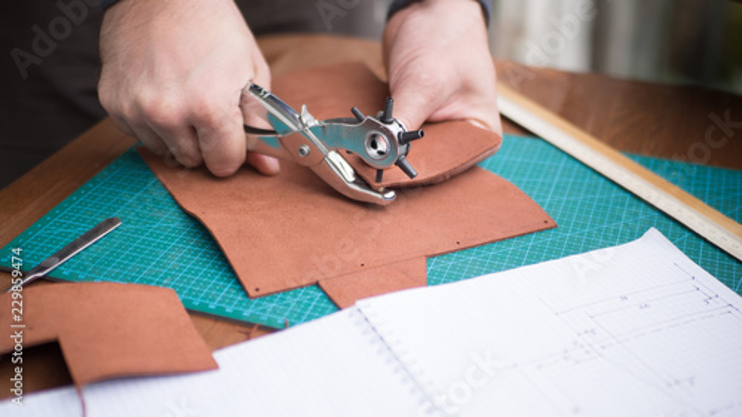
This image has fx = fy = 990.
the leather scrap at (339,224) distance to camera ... 0.626 meters
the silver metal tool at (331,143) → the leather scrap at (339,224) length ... 0.052 meters
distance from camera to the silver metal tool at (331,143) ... 0.629 meters
